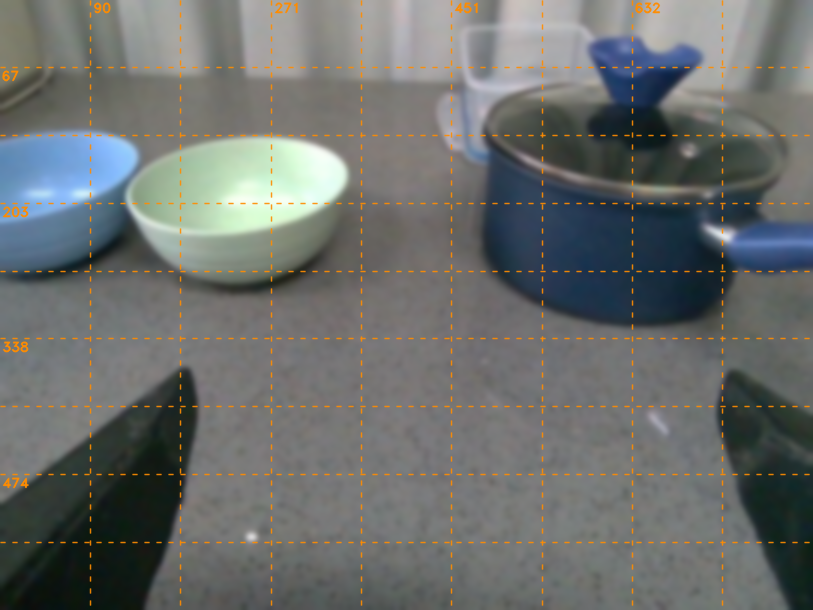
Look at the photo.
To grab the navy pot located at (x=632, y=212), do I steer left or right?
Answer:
right
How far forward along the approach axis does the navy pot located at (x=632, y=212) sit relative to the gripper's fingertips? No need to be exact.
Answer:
around 21 cm
